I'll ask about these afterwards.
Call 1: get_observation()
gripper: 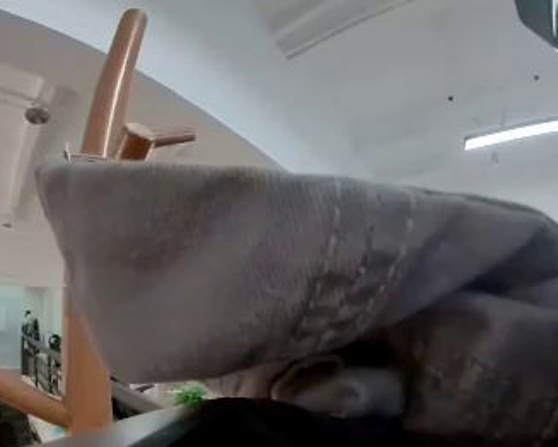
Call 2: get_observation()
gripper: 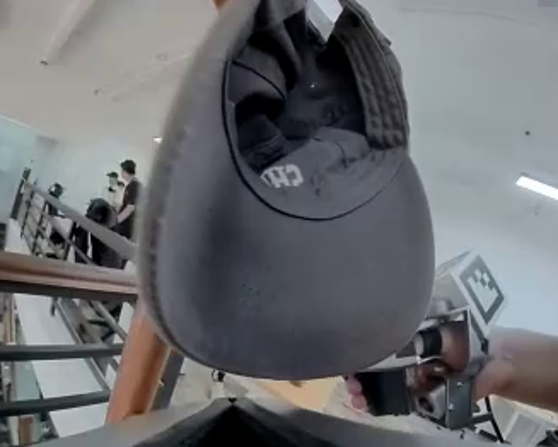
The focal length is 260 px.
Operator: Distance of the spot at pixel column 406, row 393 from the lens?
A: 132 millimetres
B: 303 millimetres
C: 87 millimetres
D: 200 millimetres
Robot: D
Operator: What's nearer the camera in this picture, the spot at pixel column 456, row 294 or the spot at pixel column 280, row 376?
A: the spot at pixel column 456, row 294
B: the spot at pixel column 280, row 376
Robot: B
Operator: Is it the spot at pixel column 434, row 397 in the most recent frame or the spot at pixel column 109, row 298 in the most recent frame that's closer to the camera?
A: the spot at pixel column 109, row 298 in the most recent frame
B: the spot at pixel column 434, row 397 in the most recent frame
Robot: B
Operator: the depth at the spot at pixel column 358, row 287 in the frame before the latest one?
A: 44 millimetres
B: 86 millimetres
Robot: B
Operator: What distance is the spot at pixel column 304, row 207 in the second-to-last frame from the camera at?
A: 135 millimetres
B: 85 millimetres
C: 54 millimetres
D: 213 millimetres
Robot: B
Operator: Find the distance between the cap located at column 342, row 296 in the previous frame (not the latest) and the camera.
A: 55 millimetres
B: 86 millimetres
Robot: B
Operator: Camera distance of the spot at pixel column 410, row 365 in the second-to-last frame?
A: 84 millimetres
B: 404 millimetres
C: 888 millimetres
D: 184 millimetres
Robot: A
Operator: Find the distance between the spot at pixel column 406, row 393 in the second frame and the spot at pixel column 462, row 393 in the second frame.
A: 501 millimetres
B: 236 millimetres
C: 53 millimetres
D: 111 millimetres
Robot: C
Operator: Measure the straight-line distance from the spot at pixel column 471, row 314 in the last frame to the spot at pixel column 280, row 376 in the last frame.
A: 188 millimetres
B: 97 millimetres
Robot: A
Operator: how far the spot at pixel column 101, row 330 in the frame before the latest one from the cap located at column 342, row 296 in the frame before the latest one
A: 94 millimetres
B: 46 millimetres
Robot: A
